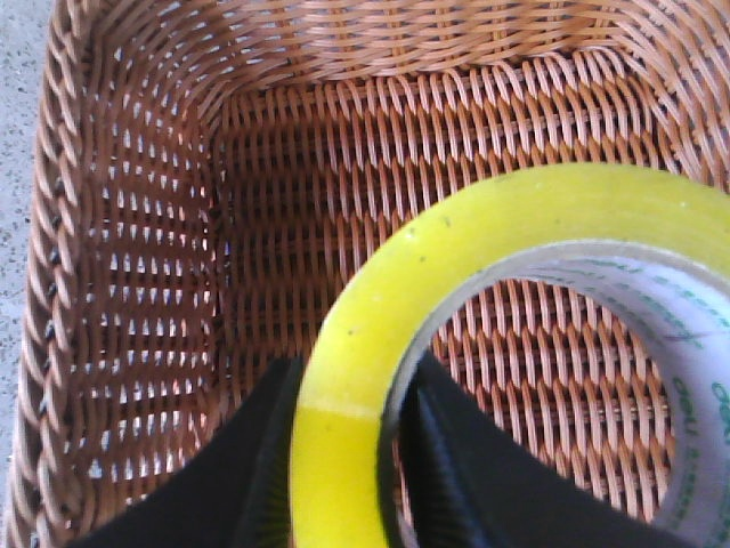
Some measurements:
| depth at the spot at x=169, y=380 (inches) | 7.4 |
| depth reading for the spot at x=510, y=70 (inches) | 9.0 |
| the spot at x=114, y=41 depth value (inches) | 7.7 |
